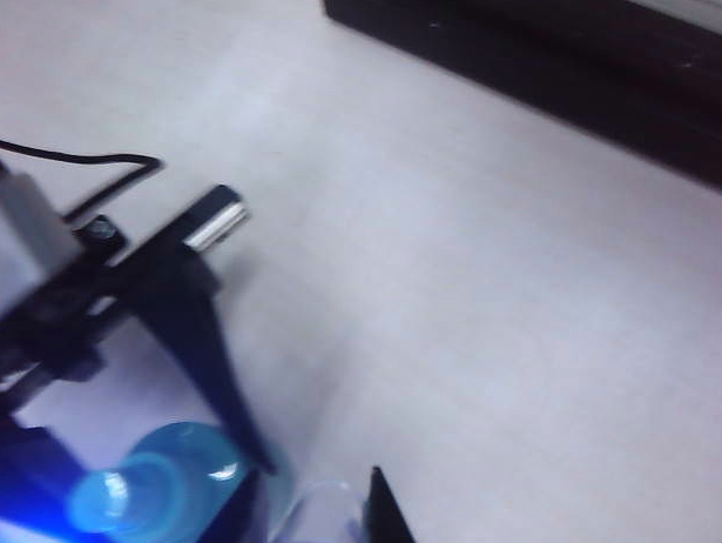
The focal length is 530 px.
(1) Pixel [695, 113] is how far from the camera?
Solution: 22.8cm.
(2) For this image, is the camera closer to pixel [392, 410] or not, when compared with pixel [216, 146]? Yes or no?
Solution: Yes.
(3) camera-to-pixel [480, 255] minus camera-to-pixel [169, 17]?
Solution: -8.3cm.
